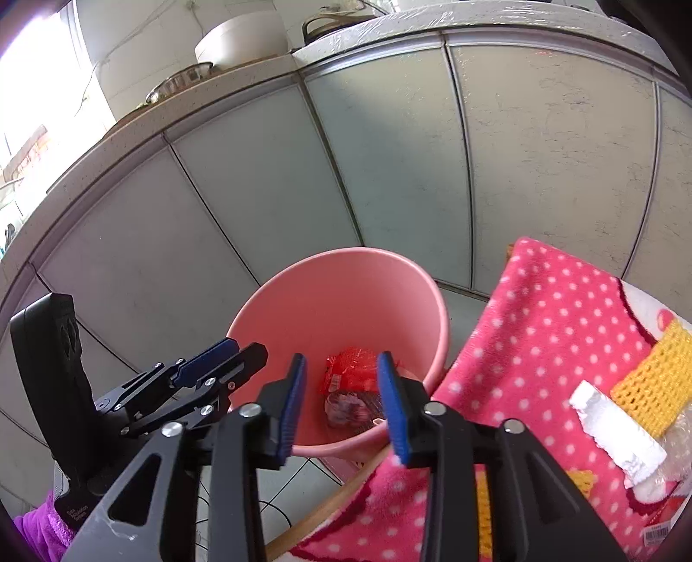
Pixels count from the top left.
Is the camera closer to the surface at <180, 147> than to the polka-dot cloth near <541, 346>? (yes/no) no
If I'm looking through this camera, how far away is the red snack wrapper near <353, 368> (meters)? 0.357 meters
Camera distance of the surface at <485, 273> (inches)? 24.8 inches
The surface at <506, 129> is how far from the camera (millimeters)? 346 millimeters
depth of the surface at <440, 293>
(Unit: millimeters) 217 millimeters
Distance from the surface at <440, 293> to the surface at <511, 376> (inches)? 3.7 inches
